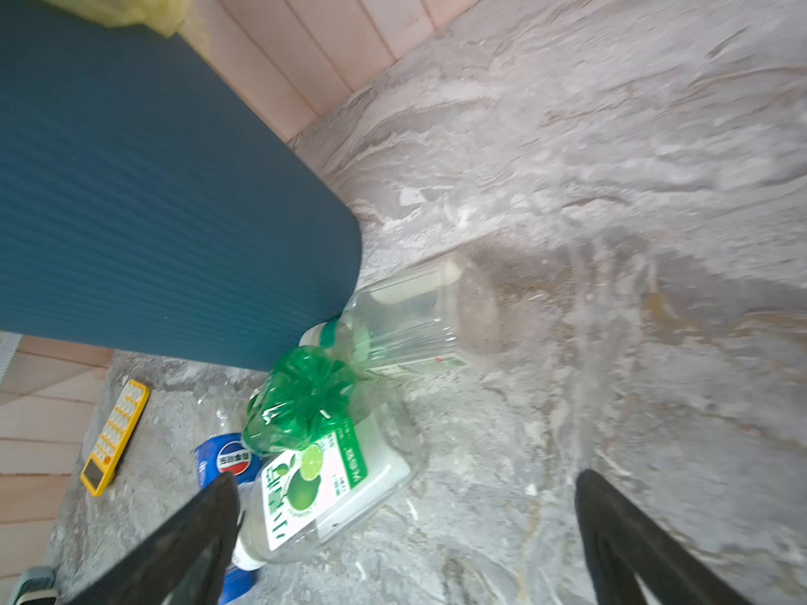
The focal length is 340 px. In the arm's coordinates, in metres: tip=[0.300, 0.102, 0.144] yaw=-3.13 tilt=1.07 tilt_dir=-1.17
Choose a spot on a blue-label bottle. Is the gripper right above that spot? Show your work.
Blue-label bottle: at (228, 462)
Where the gripper would land: (533, 484)
Gap right in the picture ~ -0.239 m
Gap up in the picture ~ 0.019 m
Picture right, in the arm's axes = (cos(yaw), sin(yaw)) = (cos(-3.13), sin(-3.13)) = (-1.000, -0.012)
Picture up, in the arm's axes = (-sin(yaw), cos(yaw)) = (0.012, -1.000)
Move = gap right * picture right + gap up * picture up = -0.239 * (-1.000, -0.012) + 0.019 * (0.012, -1.000) = (0.239, -0.016) m
Target = tip + move = (0.300, 0.102) + (0.239, -0.016) = (0.539, 0.086) m
Length of the move = sqrt(0.239**2 + (-0.016)**2) = 0.240 m
Lined up (within 0.02 m)? 0.240 >= 0.02, so no
